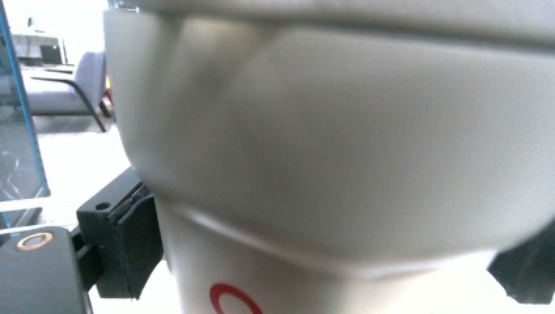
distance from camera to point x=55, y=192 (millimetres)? Roughly 1805 mm.
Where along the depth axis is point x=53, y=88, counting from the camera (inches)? Close to 105.4 in.
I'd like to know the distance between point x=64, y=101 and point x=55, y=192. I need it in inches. About 53.1 in.
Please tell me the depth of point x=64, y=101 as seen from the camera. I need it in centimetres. 271.6 cm from the camera.
